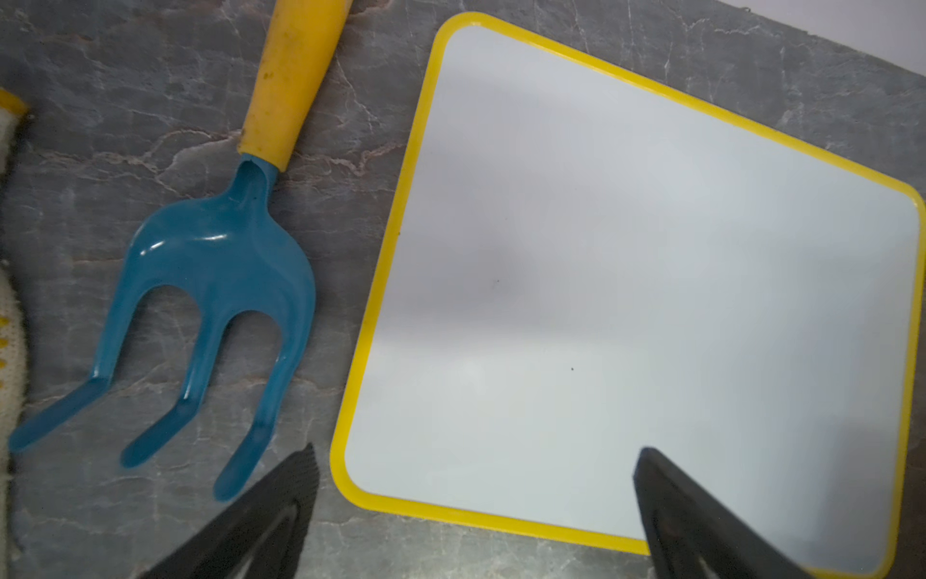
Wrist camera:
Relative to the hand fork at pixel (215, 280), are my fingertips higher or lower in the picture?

lower

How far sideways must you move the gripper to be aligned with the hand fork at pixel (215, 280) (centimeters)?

left: 9.9 cm

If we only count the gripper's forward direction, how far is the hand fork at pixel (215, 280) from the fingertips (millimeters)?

52 mm

